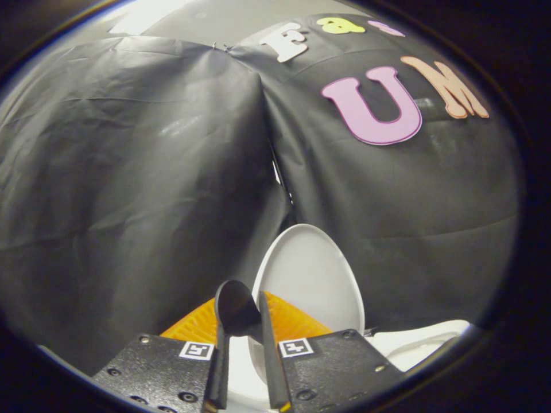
The estimated depth of the black cloth wall @ (117, 172) from the camera is 11.4 inches.
The spot at (151, 162) lies at roughly 13.6 inches from the camera.
From the lens, the spot at (282, 156) is about 25.4 inches away.
The image puts the spot at (192, 275) at a depth of 13.5 inches.
The spot at (365, 246) appears at a camera distance of 21.8 inches.
In camera coordinates, the spot at (348, 105) has a depth of 19.8 inches.
The black cloth wall @ (117, 172) and the spot at (186, 191) are 6.9 inches apart.
From the lens, the spot at (186, 191) is about 14.9 inches away.
